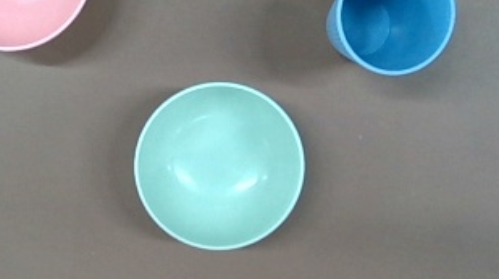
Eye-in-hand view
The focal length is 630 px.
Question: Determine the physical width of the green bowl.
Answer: 137 mm.

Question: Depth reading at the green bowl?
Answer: 545 mm.

